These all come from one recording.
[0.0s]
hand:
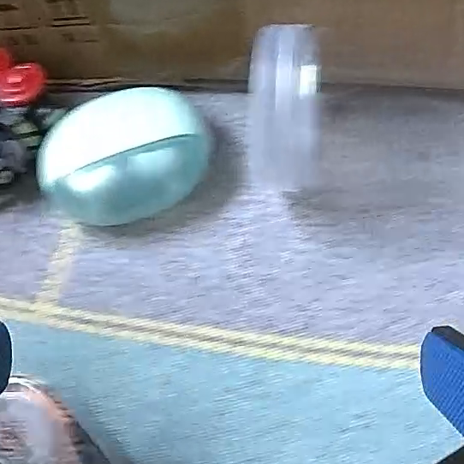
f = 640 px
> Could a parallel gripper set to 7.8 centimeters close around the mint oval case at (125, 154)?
Yep
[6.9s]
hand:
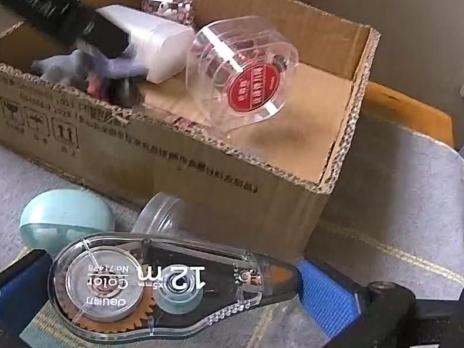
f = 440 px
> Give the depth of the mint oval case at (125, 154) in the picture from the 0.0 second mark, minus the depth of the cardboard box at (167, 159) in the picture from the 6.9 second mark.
-3.9 centimeters
